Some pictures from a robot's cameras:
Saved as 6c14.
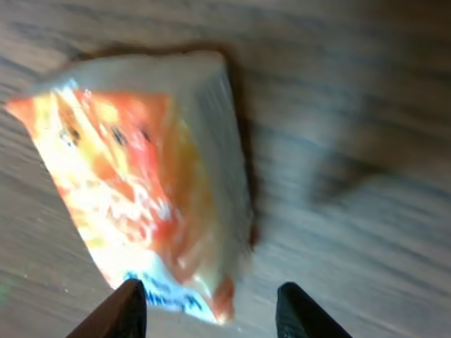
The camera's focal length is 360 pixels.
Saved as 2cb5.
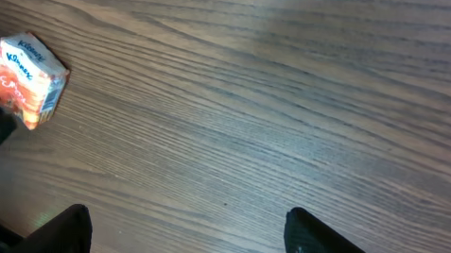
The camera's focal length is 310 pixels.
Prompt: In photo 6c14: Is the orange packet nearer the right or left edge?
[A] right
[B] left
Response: [B]

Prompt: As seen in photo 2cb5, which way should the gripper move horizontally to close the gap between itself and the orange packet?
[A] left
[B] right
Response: [A]

